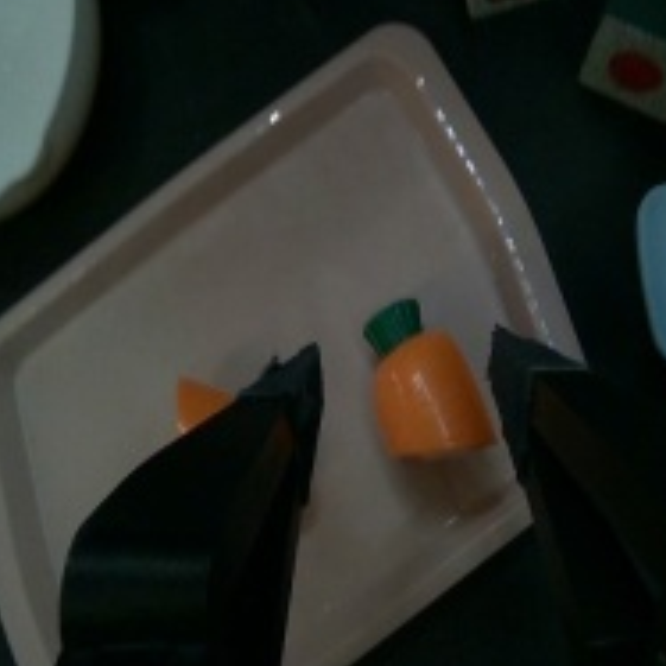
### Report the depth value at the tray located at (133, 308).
The tray located at (133, 308) sits about 23.2 cm away.

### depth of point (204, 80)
24.0 cm.

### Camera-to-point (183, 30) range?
It's 24.5 cm away.

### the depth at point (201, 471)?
Around 9.0 cm.

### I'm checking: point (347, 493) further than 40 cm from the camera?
No

